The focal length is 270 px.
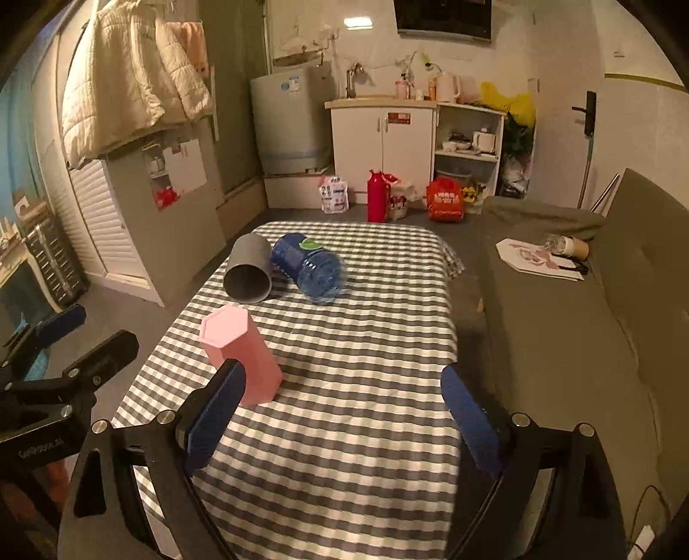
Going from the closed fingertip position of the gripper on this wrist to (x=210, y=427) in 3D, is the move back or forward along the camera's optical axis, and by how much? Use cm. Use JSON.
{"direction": "back", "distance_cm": 5.7}

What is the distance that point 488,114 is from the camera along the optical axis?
1.418m

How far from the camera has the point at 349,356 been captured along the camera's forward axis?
0.298m

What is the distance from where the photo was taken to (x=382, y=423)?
0.760 ft

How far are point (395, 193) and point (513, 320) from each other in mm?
1199

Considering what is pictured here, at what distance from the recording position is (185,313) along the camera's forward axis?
0.367m

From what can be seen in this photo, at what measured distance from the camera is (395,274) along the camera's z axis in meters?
0.411

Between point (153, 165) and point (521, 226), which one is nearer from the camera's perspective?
point (521, 226)

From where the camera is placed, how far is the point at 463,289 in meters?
1.149

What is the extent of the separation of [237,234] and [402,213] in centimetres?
113.3

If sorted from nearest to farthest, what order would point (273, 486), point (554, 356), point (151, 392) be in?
point (273, 486) → point (151, 392) → point (554, 356)

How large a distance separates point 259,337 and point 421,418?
0.175m

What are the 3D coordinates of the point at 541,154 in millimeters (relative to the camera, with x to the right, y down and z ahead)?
(1393, -953, 1311)

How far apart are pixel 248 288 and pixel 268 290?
42 mm

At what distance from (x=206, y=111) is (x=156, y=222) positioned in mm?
573

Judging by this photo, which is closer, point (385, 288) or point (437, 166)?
point (385, 288)

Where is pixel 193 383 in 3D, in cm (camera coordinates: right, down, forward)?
(-18.5, 11.5, 27.2)

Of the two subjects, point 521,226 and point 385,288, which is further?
point 521,226

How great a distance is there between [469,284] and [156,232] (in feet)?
5.048

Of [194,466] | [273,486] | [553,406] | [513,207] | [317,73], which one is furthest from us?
[317,73]

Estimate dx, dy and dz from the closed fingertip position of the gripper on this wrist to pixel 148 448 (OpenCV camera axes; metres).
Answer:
(-0.058, 0.010, -0.079)

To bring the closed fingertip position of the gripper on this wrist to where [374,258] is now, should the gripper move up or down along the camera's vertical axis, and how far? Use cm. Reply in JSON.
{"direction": "up", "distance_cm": 8.9}

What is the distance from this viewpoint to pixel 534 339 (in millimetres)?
520

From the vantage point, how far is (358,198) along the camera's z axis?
1922 millimetres

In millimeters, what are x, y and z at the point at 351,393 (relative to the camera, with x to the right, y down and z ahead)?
(6, 108, 260)

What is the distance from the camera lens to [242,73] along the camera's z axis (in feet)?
4.434

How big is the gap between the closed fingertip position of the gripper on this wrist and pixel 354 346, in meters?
0.182
